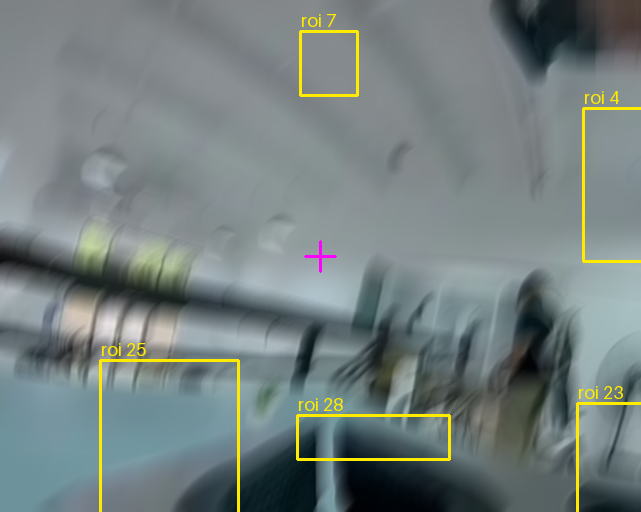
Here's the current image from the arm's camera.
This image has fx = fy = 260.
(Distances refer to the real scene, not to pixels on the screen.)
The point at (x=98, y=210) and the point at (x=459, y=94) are seven hundred nineteen centimetres apart.
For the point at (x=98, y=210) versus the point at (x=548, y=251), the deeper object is the point at (x=98, y=210).
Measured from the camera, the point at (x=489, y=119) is two hundred seventy-one centimetres away.
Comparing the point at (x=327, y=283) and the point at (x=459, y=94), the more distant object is the point at (x=327, y=283).
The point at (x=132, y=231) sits five hundred seventy-eight centimetres from the camera.
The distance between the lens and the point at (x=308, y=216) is six hundred fifty-seven centimetres.
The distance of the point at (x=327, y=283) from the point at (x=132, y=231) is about four hundred ninety-five centimetres.
